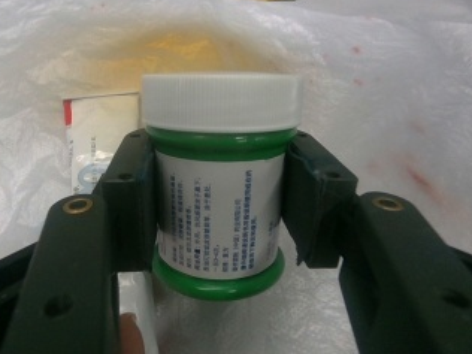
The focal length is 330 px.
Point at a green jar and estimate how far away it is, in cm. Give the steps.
Pixel: (221, 118)
Edge pixels: (221, 73), (221, 299)
Size in the image = 299 - 73 = 226 px
Actual size: about 5.8 cm
Depth = focal length * actual size / size in the image = 330 * 5.8 / 226 = 8.5 cm
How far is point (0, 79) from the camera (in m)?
0.149
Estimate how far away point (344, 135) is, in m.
0.149
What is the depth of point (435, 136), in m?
0.152
